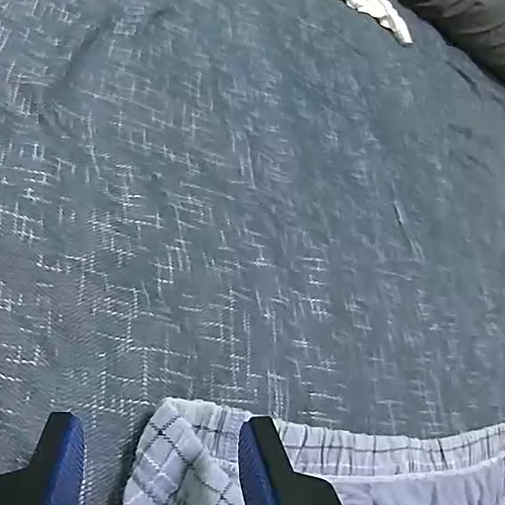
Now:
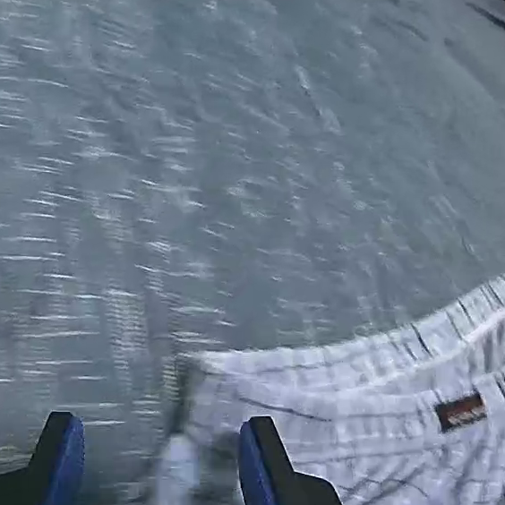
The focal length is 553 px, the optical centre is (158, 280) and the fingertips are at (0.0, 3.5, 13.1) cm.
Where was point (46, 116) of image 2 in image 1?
[224, 224]
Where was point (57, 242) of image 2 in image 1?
[236, 330]
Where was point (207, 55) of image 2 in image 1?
[331, 184]
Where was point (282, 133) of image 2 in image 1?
[382, 261]
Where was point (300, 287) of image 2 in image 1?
[389, 389]
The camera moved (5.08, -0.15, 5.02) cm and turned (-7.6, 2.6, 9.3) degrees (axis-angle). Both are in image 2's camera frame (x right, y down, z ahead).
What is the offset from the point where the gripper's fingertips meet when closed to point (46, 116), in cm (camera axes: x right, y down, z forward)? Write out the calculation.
Match in image 1: (224, 224)
Lens distortion: small
Without the rotation = (224, 224) rotated by (7.6, -2.6, -9.3) degrees = (184, 141)
Parallax in x = 184 - 46 = 138 px
Pixels from centre = 184 - 158 = 26 px
Depth = (focal length * move right - pixels from centre * move ahead) / parallax = (553 * 5.08 - 26 * 5.02) / 138 = (2809.24 - 130.52) / 138 = 2678.72 / 138 = 19.4 cm
Right of the camera ≈ -4.1 cm
Down from the camera ≈ -6.0 cm
Offset = (right, down, depth) - fingertips = (-4.1, -6.0, 19.4) - (0.0, 3.5, 13.1) = (-4.1, -9.5, 6.3) cm
Between the fingers? no
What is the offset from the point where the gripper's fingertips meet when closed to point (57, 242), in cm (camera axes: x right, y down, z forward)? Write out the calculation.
Match in image 1: (236, 330)
Lens distortion: small
Without the rotation = (236, 330) rotated by (7.6, -2.6, -9.3) degrees = (212, 246)
Parallax in x = 212 - 57 = 155 px
Pixels from centre = 212 - 158 = 54 px
Depth = (focal length * move right - pixels from centre * move ahead) / parallax = (553 * 5.08 - 54 * 5.02) / 155 = (2809.24 - 271.08) / 155 = 2538.16 / 155 = 16.4 cm
Right of the camera = (x - centre x) * depth / focal length = (57 - 158) * 16.4 / 553 = -3.0 cm
Down from the camera = (y - centre y) * depth / focal length = (242 - 280) * 16.4 / 553 = -1.1 cm
Offset = (right, down, depth) - fingertips = (-3.0, -1.1, 16.4) - (0.0, 3.5, 13.1) = (-3.0, -4.6, 3.3) cm
Between the fingers? no
